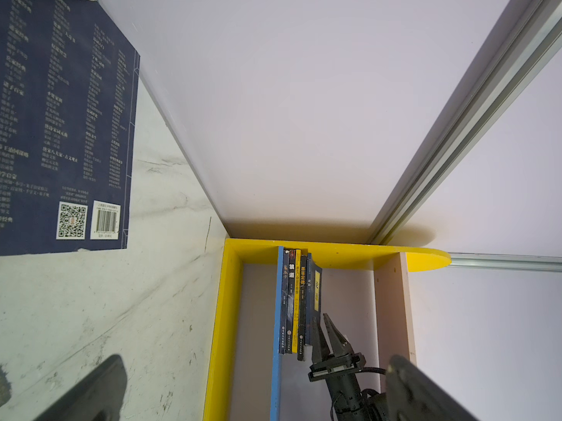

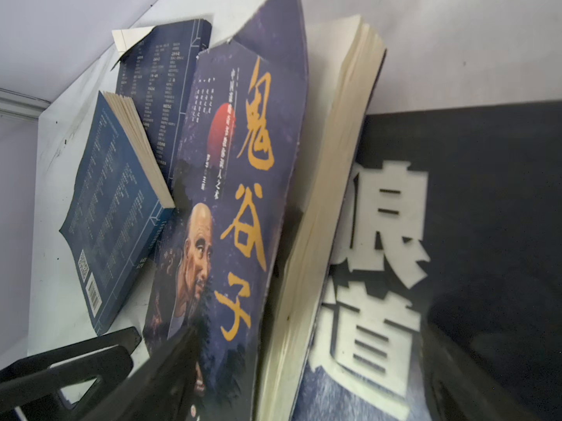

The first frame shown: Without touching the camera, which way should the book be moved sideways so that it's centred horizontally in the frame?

right

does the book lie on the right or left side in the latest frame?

left

